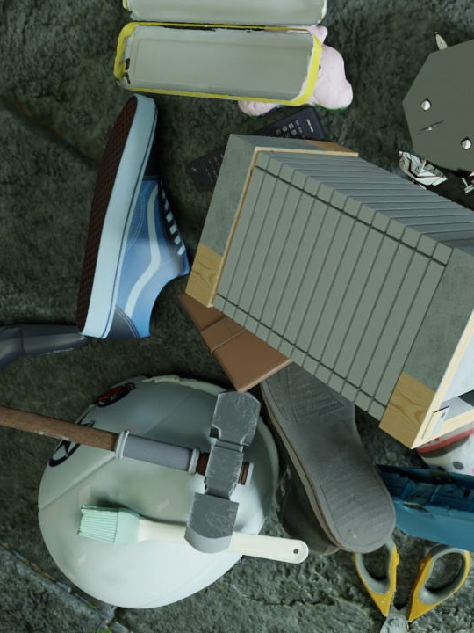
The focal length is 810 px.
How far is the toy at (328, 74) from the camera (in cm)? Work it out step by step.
Edges: (237, 101), (352, 101)
Physical span ≈ 10.1 cm
Apparent span = 352 − 237 = 115 px
Depth = focal length × physical span ÷ apparent span = 810 × 10.1 ÷ 115 = 71.1 cm
